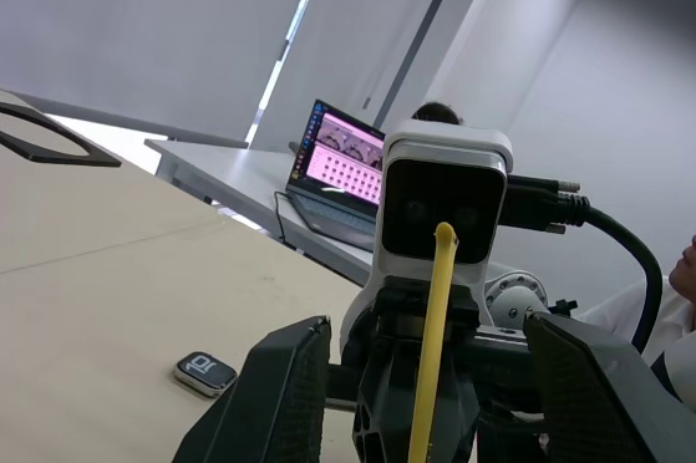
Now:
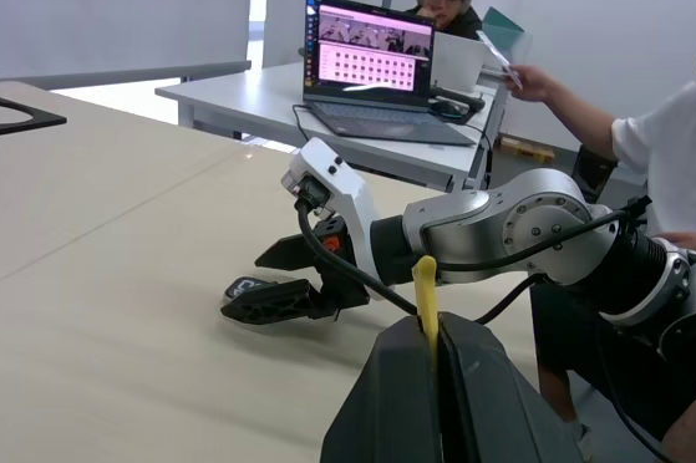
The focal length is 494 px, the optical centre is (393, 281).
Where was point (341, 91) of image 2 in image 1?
[322, 190]
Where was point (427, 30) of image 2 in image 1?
hidden
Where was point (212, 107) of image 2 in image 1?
[197, 171]
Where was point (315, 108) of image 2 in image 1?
[295, 200]
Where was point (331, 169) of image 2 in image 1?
moved
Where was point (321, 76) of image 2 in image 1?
[309, 173]
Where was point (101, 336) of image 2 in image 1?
[30, 380]
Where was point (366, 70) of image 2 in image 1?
[351, 179]
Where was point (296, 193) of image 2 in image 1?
moved
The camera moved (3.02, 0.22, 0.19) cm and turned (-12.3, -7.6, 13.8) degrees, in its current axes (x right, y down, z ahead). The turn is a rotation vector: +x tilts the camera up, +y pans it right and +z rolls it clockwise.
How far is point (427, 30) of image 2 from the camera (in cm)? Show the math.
In image 1: hidden, so can't triangulate
Estimated depth ~ 118.8 cm
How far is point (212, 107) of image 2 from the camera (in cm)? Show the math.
In image 1: (197, 171)
Lens distortion: small
With the camera's turn undone = (197, 171) rotated by (12.3, 7.6, -13.8) degrees = (226, 106)
Disparity in x = 226 - 212 = 14 px
Pixels from centre = 226 - 393 = -167 px
Depth = (focal length * move right - pixels from centre * move ahead) / disparity = (494 * 3.02 - (-167) * 0.19) / 14 = (1491.88 - (-31.73)) / 14 = 1523.61 / 14 = 108.8 cm
